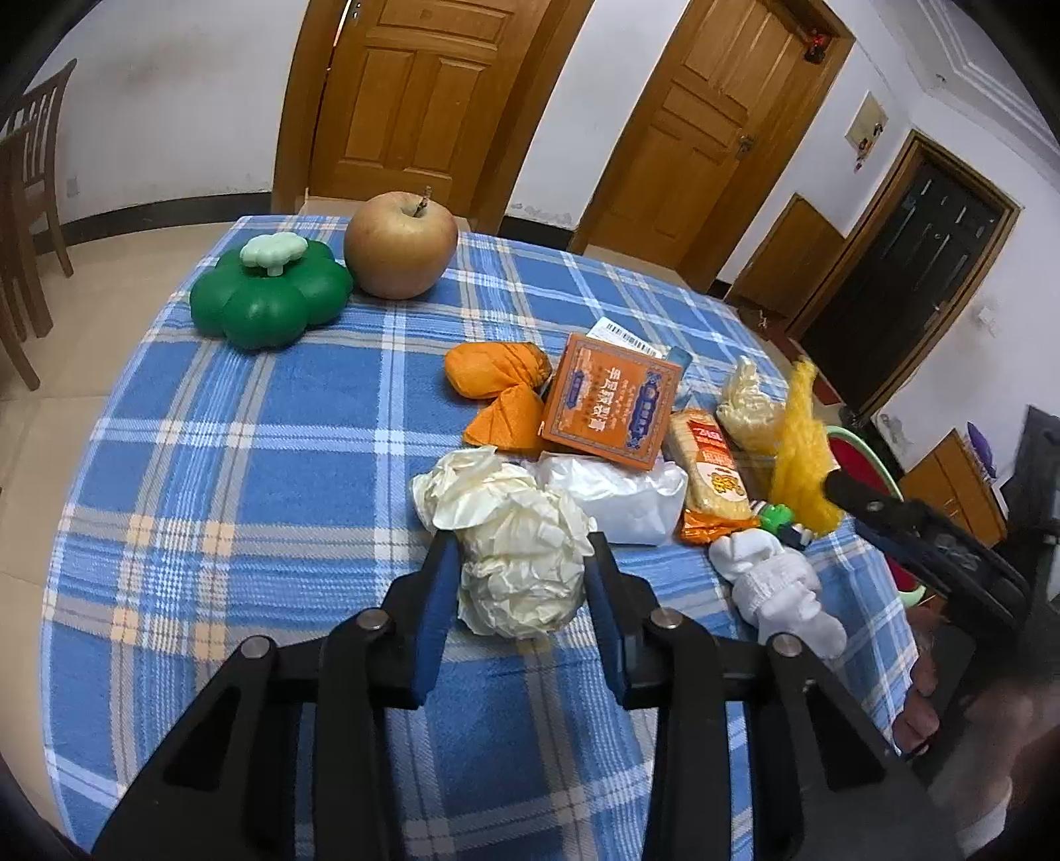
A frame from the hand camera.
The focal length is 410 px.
How far from the camera would you say the snack packet at (715, 501) is in metres? The camera is 0.183 meters from the snack packet at (715, 501).
If I drew a straight line from the snack packet at (715, 501) to the orange box at (609, 405), how long would it be in metres? Somewhere around 0.079 meters.
Before the grasp: does the orange box fit within a 0.023 meters grip aperture? (Y/N) N
